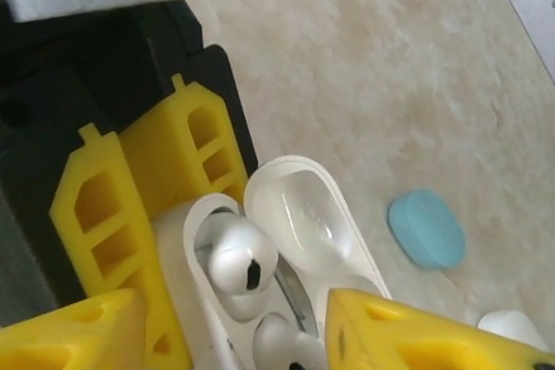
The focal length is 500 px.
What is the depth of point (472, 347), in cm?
6.9
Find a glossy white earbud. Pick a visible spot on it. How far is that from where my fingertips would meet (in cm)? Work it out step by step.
Where the fingertips would meet: pixel (236, 314), depth ≈ 9.3 cm
Glossy white earbud: pixel (242, 260), depth ≈ 10.5 cm
Ahead = object depth - fingertip depth = 10.5 - 9.3 = 1.2 cm
Right of the fingertips ≈ 0.1 cm
Down from the fingertips ≈ -0.7 cm
Total distance = √(ahead² + right² + down²) = √(1.2² + 0.1² + (-0.7)²) = 1.4 cm
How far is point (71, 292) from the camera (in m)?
0.092
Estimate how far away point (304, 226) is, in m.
0.115
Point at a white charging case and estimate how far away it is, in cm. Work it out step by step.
Position in the image: (292, 197)
Opposite edges: (190, 346), (372, 257)
Size in pixels = √((372 - 190)² + (346 - 257)²) = 203 px
Actual size ≈ 4.5 cm
Depth = focal length · actual size / size in pixels = 500 · 4.5 / 203 = 11.1 cm
